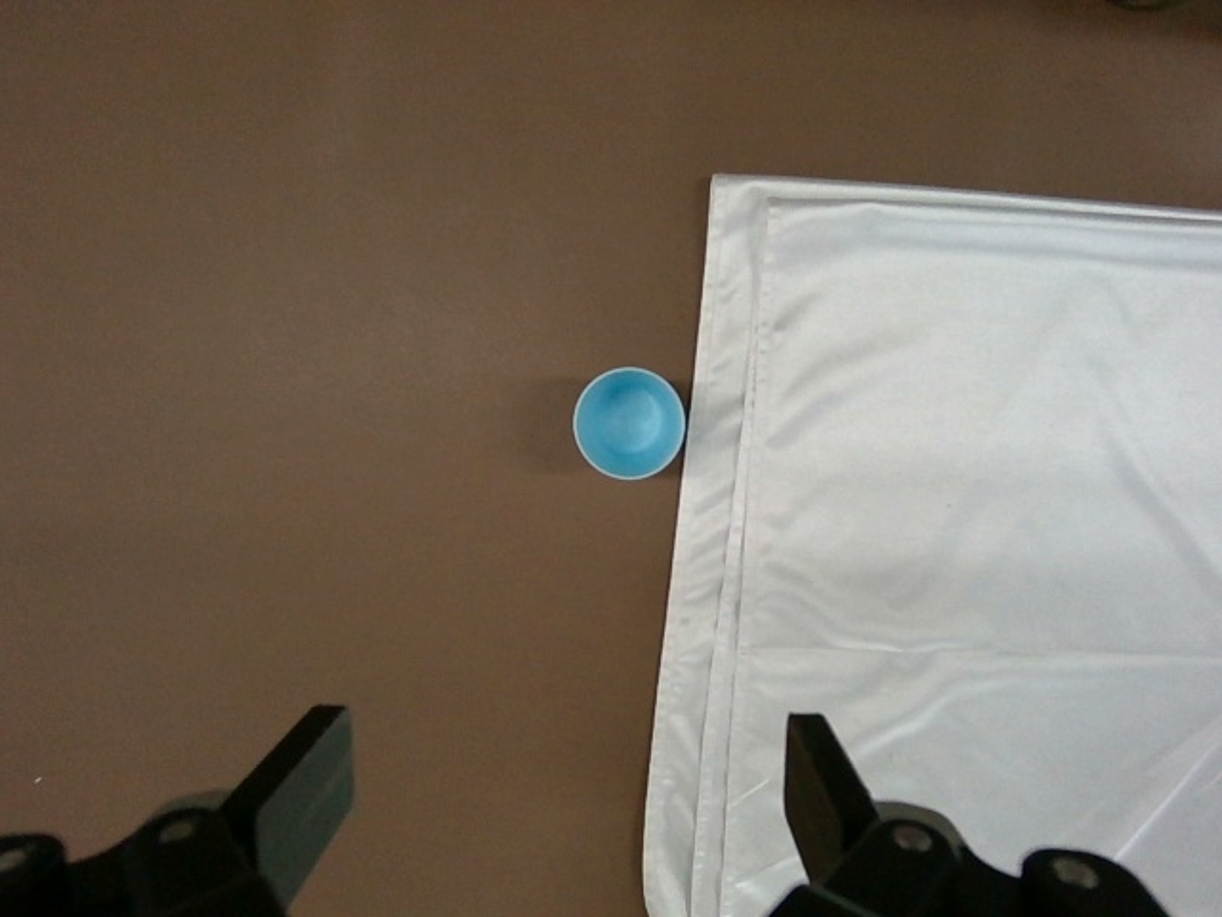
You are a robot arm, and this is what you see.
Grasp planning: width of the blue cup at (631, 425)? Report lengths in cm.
8.4 cm
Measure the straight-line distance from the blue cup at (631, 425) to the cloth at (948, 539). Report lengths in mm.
271 mm
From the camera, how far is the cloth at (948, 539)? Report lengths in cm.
59.3 cm
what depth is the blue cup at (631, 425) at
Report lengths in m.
0.585 m
